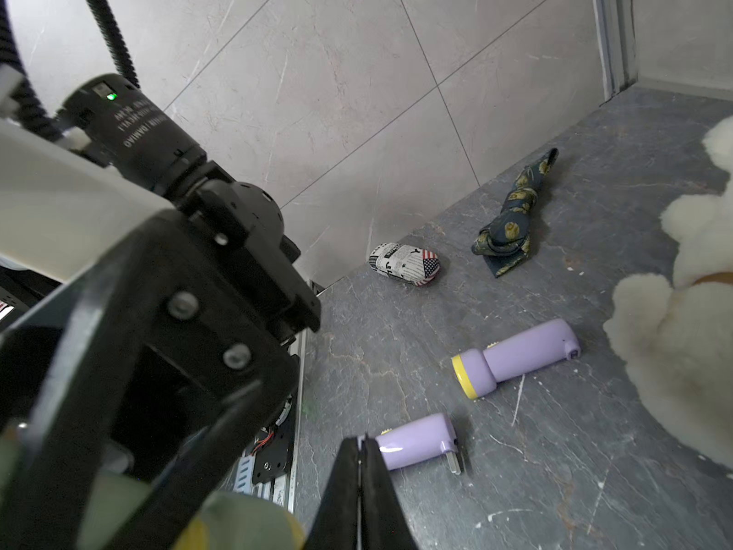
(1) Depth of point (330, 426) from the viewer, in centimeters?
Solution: Around 45.0 cm.
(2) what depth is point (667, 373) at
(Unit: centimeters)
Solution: I'd say 19.6 cm.
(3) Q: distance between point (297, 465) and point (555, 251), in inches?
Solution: Roughly 17.7 in.
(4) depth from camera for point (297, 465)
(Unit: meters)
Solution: It's roughly 0.440 m from the lens.
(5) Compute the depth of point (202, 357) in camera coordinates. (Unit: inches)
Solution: It's about 3.4 in away.
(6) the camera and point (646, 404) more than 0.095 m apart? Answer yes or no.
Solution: yes
